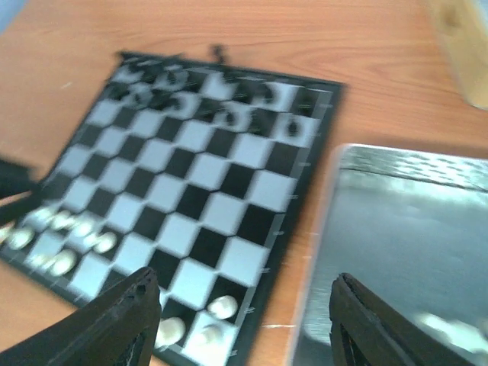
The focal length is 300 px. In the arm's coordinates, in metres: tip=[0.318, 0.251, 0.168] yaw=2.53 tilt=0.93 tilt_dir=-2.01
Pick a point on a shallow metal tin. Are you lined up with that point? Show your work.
Shallow metal tin: pixel (404, 226)
Where the gripper would land if lowered straight down: (295, 303)
Gap right in the image ≈ 0.090 m
Gap up in the image ≈ 0.056 m
Image right, in the arm's axes = (cos(yaw), sin(yaw)) = (cos(2.53), sin(2.53)) = (-0.819, 0.574)
Image up, in the arm's axes = (-sin(yaw), cos(yaw)) = (-0.574, -0.819)
Move = gap right × image right + gap up × image up = 0.090 × (-0.819, 0.574) + 0.056 × (-0.574, -0.819) = (-0.106, 0.006) m
New position = tip + move = (0.318, 0.251) + (-0.106, 0.006) = (0.212, 0.257) m
Length of the move = √((-0.106)² + 0.006²) = 0.106 m
Lined up (within 0.02 m)? 0.106 ≥ 0.02, so no
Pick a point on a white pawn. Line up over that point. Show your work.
White pawn: pixel (223, 308)
Where the gripper would land if lowered straight down: (295, 303)
Gap right in the image ≈ -0.052 m
Gap up in the image ≈ -0.004 m
Image right, in the arm's axes = (cos(yaw), sin(yaw)) = (cos(2.53), sin(2.53)) = (-0.819, 0.574)
Image up, in the arm's axes = (-sin(yaw), cos(yaw)) = (-0.574, -0.819)
Move = gap right × image right + gap up × image up = -0.052 × (-0.819, 0.574) + (-0.004) × (-0.574, -0.819) = (0.045, -0.027) m
New position = tip + move = (0.318, 0.251) + (0.045, -0.027) = (0.363, 0.224) m
Length of the move = √(0.045² + (-0.027)²) = 0.052 m
Already lined up (within 0.02 m)? 0.052 ≥ 0.02, so no
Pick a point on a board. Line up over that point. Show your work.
Board: pixel (188, 162)
Where the gripper would land if lowered straight down: (295, 303)
Gap right in the image ≈ -0.093 m
Gap up in the image ≈ 0.129 m
Image right, in the arm's axes = (cos(yaw), sin(yaw)) = (cos(2.53), sin(2.53)) = (-0.819, 0.574)
Image up, in the arm's axes = (-sin(yaw), cos(yaw)) = (-0.574, -0.819)
Move = gap right × image right + gap up × image up = -0.093 × (-0.819, 0.574) + 0.129 × (-0.574, -0.819) = (0.002, -0.159) m
New position = tip + move = (0.318, 0.251) + (0.002, -0.159) = (0.320, 0.092) m
Length of the move = √(0.002² + (-0.159)²) = 0.159 m
Already lined up (within 0.02 m)? 0.159 ≥ 0.02, so no
